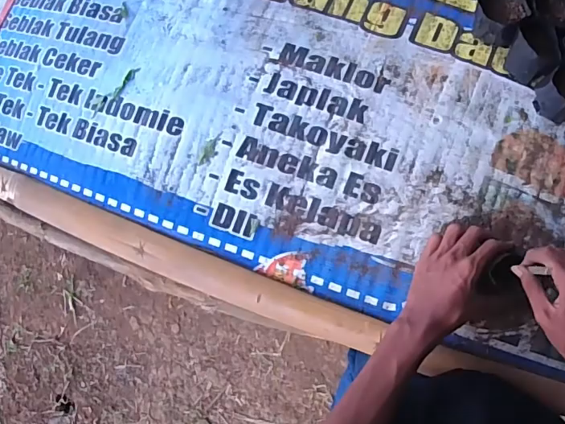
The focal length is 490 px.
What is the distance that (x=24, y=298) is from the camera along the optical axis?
1577 mm

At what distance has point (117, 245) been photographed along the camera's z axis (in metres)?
0.649

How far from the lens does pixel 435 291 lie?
19.88 inches

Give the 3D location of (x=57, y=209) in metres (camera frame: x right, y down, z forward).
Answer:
(-0.335, -0.013, 0.673)

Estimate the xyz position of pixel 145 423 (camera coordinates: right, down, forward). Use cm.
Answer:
(-47.3, 63.8, 143.9)

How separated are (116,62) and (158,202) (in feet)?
0.744

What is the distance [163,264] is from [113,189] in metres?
0.127

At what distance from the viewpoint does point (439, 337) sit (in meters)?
0.483

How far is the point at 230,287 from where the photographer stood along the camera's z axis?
2.047 feet

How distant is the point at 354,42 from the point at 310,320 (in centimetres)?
35.9

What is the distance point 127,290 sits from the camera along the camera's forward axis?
149.7 centimetres

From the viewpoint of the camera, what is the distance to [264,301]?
1.981ft

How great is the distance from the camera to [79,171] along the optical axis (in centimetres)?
67.2

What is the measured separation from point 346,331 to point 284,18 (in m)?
0.418

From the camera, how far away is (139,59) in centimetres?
67.5

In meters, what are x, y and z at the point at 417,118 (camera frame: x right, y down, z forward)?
(0.163, -0.119, 0.592)

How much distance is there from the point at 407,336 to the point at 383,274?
0.107 m
